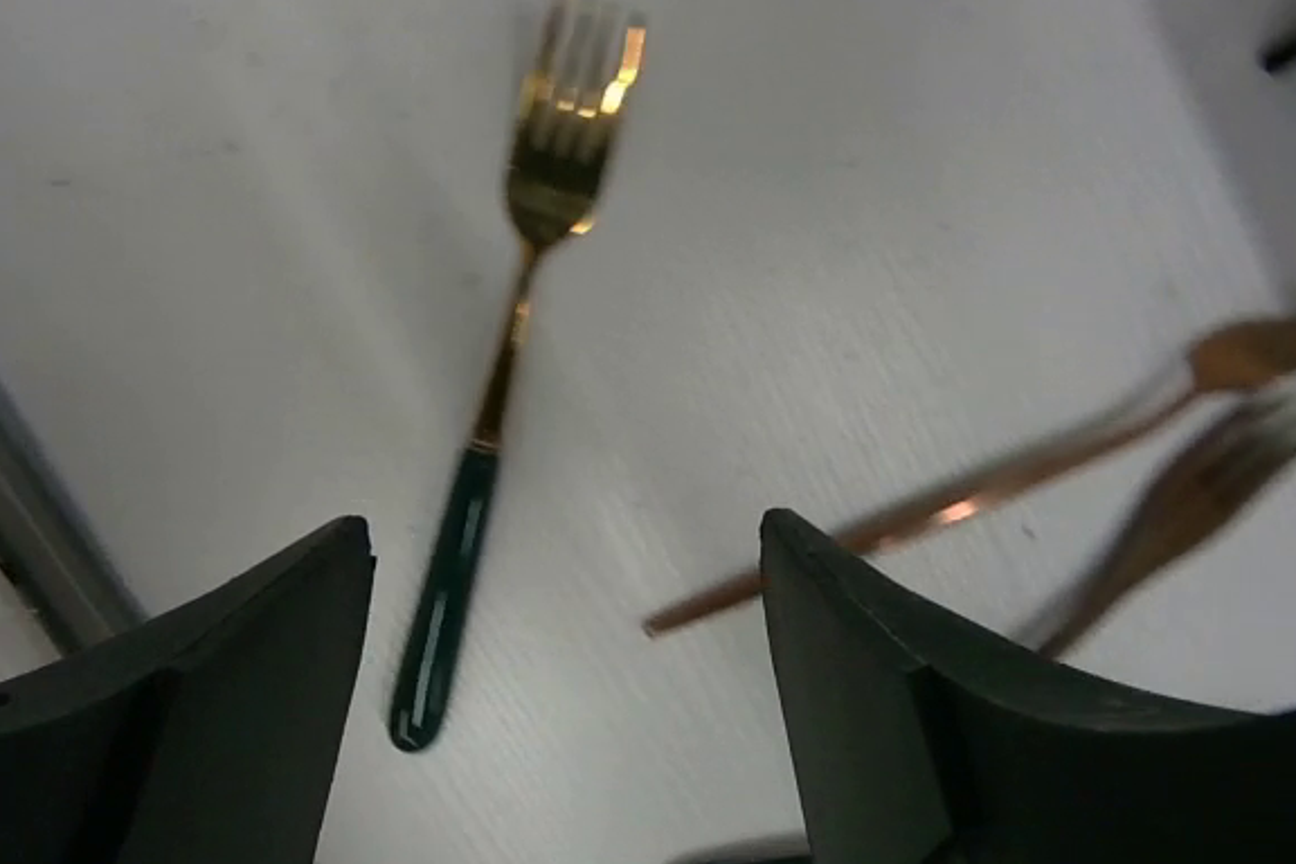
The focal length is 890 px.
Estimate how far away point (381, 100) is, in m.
0.21
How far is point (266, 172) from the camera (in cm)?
21.4
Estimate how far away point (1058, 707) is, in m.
0.07
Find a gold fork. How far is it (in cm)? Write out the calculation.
Location: (579, 79)
Opposite edges: (391, 704), (604, 0)
Span in pixels = √((604 - 391)² + (704 - 0)²) = 736 px
Real span ≈ 18.6 cm
Depth = focal length × real span / span in pixels = 890 × 18.6 / 736 = 22.5 cm
